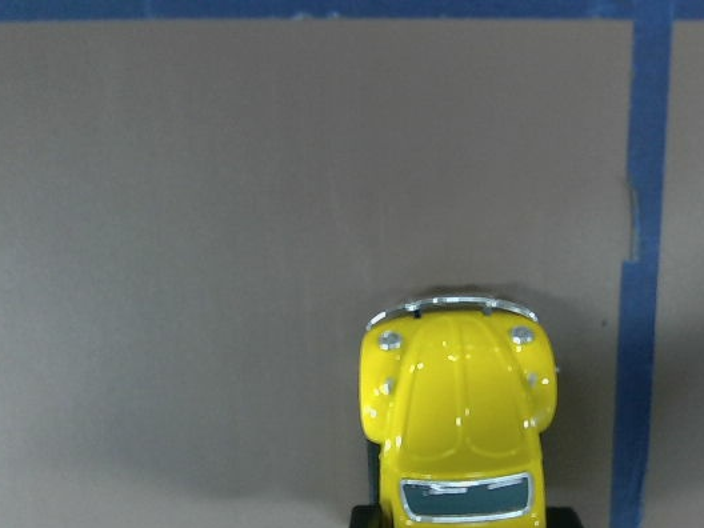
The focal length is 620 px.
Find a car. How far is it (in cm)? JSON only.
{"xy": [456, 367], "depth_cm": 14.1}
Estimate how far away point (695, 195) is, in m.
0.165
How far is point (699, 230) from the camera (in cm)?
16.7
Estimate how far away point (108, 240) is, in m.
0.162
